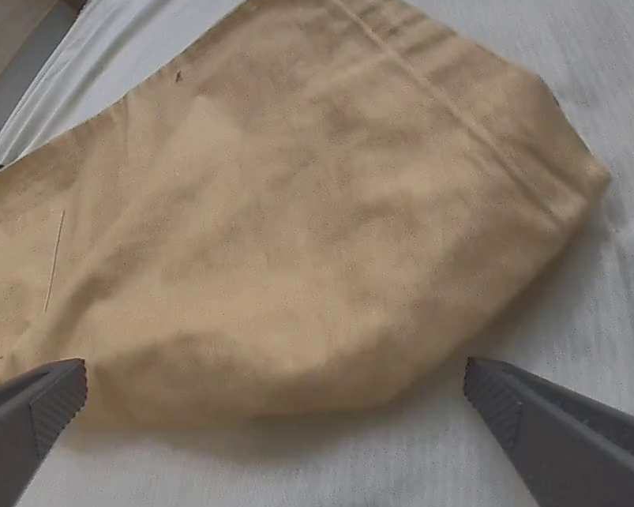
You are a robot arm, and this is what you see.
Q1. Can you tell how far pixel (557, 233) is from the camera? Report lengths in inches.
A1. about 3.7 inches

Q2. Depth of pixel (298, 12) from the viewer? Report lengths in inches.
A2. about 8.4 inches

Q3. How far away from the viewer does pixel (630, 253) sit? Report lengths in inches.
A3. about 3.6 inches

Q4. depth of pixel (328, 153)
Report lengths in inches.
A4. about 5.7 inches

